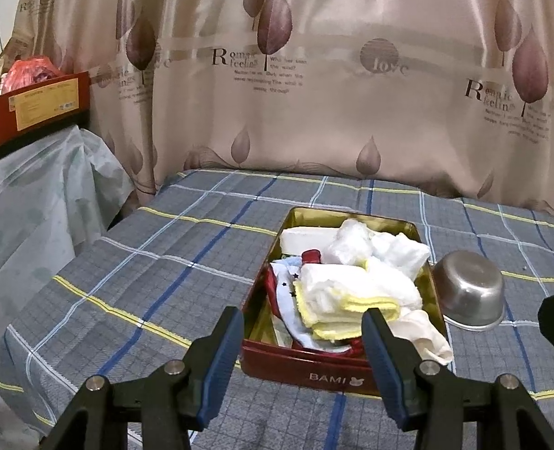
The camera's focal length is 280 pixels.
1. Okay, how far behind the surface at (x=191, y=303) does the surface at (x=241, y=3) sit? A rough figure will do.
0.19 m.
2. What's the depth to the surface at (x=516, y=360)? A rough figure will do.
0.19 m.
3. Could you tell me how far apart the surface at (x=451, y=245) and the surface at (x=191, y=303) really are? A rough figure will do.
0.39 m.
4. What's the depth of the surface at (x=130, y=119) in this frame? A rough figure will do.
0.57 m.
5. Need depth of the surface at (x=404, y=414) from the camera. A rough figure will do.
0.06 m.
